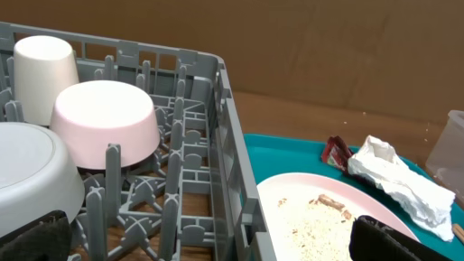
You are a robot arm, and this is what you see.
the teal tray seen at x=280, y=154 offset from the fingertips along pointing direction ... 30.5 centimetres
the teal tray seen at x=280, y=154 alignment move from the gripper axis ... 10.3 centimetres to the right and 16.4 centimetres down
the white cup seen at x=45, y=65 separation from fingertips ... 29.7 centimetres
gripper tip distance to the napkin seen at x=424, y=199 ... 38.1 centimetres
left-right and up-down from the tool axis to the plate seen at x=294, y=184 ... 9.8 centimetres to the right and 14.5 centimetres down
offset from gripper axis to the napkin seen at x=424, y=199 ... 26.5 centimetres to the right and 17.1 centimetres down
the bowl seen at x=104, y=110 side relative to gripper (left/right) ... left
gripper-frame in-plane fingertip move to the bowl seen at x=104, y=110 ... 10.5 centimetres to the left and 4.3 centimetres down
